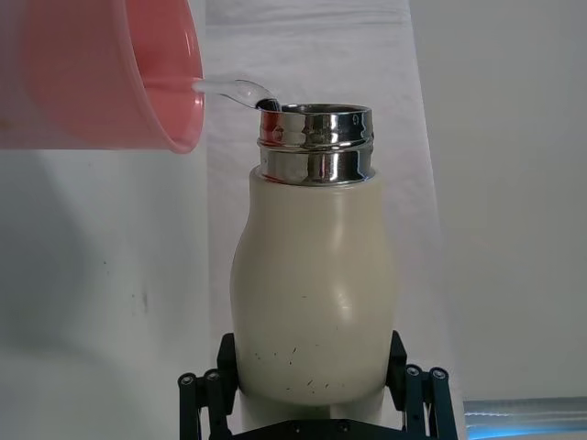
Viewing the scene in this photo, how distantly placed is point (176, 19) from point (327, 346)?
13.7cm

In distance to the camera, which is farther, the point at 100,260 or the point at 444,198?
the point at 444,198

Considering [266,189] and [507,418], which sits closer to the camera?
[266,189]

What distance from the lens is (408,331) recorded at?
470 millimetres

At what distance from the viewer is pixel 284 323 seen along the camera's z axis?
132mm

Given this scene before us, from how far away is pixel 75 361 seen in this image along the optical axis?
183 millimetres

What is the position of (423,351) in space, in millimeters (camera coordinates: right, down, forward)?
(164, 163, 464)

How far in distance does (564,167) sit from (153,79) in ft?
2.720

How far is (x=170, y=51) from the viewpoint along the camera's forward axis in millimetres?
144

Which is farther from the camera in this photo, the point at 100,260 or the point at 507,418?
the point at 507,418

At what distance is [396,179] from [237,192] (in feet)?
0.745

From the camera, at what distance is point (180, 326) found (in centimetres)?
32.8

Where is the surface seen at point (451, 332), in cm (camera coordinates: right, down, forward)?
(20.3, 13.9, 46.9)

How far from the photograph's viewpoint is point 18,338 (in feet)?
0.489

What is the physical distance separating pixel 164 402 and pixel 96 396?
3.87 inches

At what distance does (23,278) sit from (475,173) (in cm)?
77.3

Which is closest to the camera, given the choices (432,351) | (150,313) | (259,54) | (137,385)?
(137,385)

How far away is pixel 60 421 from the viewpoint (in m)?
0.170

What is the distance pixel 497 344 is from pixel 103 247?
0.718 meters

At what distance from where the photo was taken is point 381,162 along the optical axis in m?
0.516

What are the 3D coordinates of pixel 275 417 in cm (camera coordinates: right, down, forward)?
(-0.8, 7.7, 14.5)

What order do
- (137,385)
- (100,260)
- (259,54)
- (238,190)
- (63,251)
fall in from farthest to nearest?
1. (259,54)
2. (238,190)
3. (137,385)
4. (100,260)
5. (63,251)

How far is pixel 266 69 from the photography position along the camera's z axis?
0.551m
